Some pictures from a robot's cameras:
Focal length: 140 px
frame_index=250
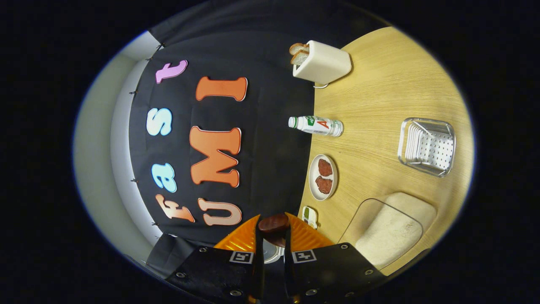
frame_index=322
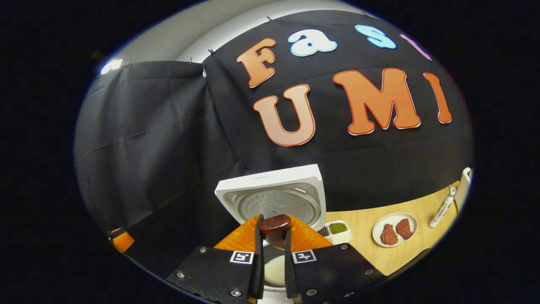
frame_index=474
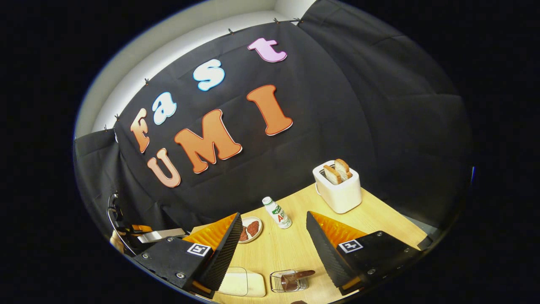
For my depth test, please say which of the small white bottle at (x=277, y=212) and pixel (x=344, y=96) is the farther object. pixel (x=344, y=96)
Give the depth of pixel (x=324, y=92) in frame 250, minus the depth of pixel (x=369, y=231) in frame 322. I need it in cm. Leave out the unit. 22.6
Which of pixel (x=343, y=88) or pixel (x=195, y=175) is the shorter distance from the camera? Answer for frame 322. pixel (x=343, y=88)
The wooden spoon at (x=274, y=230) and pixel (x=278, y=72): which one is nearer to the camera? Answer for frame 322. wooden spoon at (x=274, y=230)
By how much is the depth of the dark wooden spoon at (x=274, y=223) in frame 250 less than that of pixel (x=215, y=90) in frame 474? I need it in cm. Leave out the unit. 61.5
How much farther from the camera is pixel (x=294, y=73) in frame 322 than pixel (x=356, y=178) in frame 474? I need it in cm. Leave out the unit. 15.7
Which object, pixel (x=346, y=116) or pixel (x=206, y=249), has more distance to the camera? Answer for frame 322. pixel (x=346, y=116)
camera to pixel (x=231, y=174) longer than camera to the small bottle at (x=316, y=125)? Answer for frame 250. Yep
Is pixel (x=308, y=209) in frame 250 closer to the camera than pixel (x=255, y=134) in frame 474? Yep
